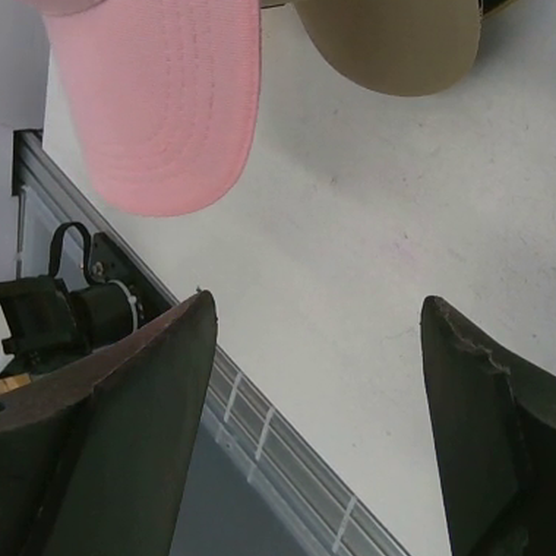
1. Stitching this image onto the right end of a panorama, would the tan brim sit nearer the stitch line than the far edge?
No.
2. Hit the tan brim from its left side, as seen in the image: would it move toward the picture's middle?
No.
